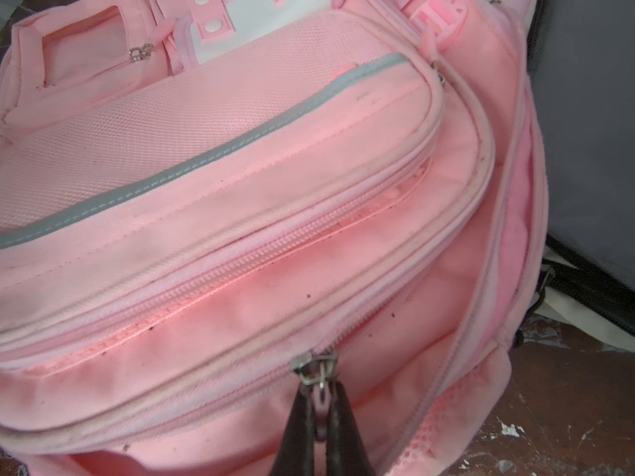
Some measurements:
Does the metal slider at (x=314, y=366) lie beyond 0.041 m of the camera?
Yes
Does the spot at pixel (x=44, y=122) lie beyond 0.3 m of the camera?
No
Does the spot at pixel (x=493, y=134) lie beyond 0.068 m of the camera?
Yes
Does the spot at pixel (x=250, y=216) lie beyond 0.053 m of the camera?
Yes
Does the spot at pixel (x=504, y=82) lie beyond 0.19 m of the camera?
No
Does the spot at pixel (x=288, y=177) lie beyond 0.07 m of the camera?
Yes
